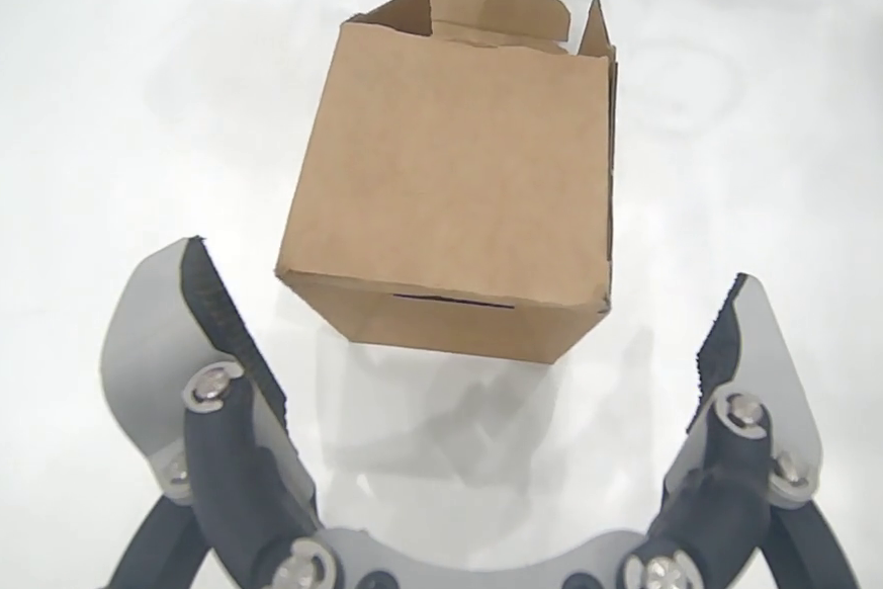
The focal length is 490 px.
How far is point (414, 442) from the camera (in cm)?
17.2
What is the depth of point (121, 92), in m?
0.221
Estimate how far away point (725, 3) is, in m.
0.268
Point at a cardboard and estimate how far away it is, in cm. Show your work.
Position in the image: (454, 203)
Edges: (307, 151), (611, 186)
Apparent span = √((611 − 307)² + (186 − 151)²) = 306 px
True span ≈ 7.9 cm
Distance from the camera = focal length × true span / apparent span = 490 × 7.9 / 306 = 12.7 cm
